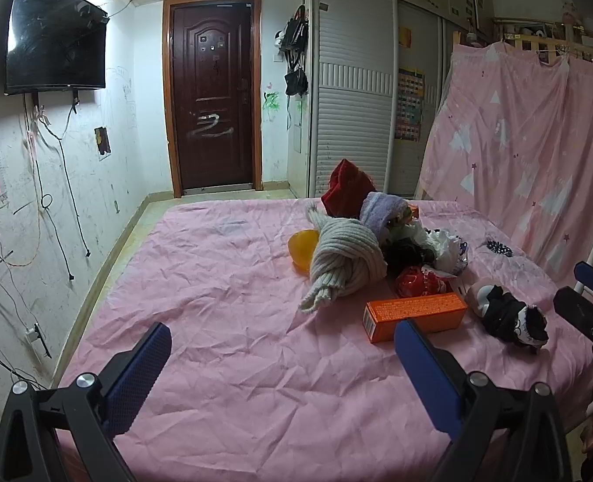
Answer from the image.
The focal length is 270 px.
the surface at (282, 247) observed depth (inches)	11.9
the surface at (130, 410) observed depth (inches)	2.5
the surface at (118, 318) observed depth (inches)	7.3
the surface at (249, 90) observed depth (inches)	86.9
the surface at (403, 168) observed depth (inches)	89.2
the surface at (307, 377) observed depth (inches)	6.8
